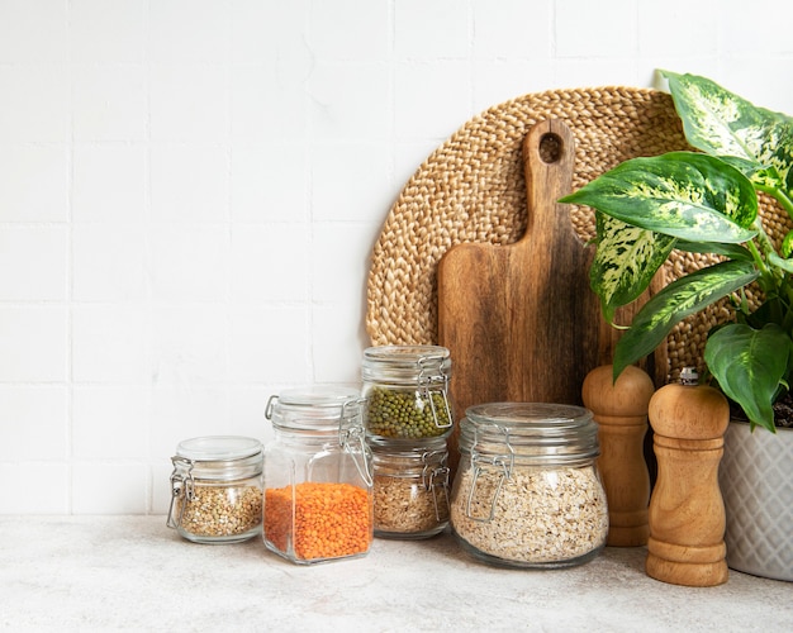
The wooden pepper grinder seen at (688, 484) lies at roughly 97.1 centimetres from the camera.
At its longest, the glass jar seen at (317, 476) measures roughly 13.8 centimetres.
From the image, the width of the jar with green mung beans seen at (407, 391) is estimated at 7.7 centimetres.
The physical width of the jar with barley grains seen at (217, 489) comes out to 7.5 centimetres.
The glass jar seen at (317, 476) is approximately 8.5 centimetres in width.
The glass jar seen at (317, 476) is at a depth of 102.8 centimetres.
